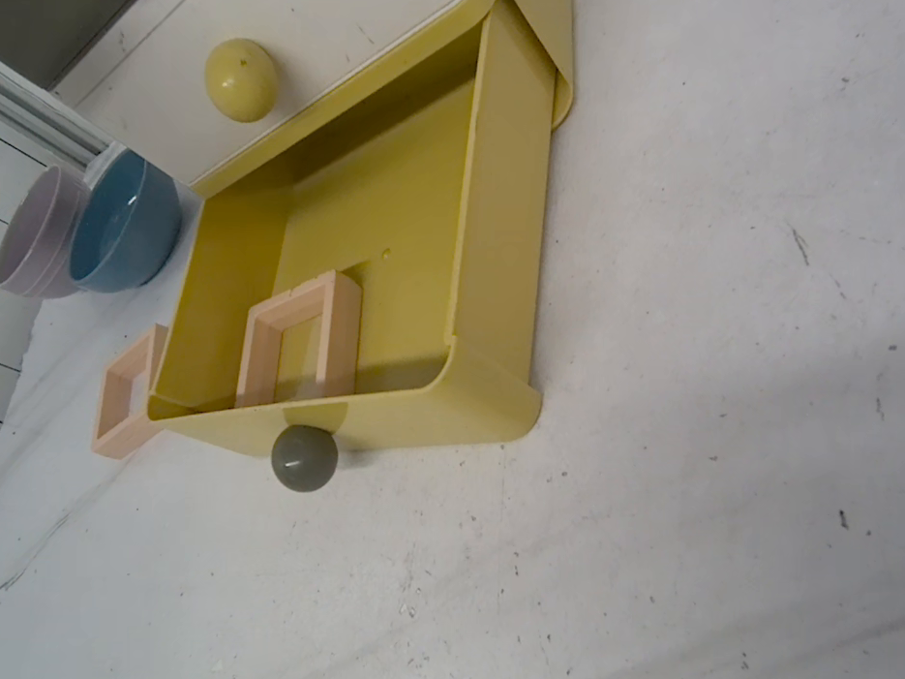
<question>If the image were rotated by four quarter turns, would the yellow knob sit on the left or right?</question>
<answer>left</answer>
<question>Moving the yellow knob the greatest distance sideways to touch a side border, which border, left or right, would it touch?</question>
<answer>right</answer>
